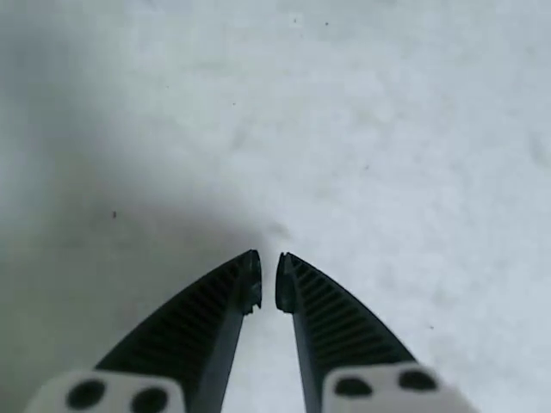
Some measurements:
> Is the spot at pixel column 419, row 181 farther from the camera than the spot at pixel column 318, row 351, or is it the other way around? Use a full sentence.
Between the spot at pixel column 318, row 351 and the spot at pixel column 419, row 181, the one that lies farther from the camera is the spot at pixel column 419, row 181.
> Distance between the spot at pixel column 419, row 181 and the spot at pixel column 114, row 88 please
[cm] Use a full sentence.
The estimated distance from the spot at pixel column 114, row 88 to the spot at pixel column 419, row 181 is 12.5 cm.
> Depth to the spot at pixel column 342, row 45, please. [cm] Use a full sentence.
The spot at pixel column 342, row 45 lies at roughly 15.8 cm from the camera.
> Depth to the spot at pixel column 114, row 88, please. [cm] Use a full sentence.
In this image, the depth of the spot at pixel column 114, row 88 is roughly 14.7 cm.
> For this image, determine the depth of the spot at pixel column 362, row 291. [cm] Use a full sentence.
Relative to the camera, the spot at pixel column 362, row 291 sits at a depth of 15.2 cm.
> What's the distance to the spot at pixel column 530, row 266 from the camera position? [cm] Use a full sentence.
As far as I can tell, the spot at pixel column 530, row 266 is 16.3 cm from the camera.
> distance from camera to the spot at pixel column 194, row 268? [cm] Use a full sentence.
Relative to the camera, the spot at pixel column 194, row 268 sits at a depth of 14.5 cm.
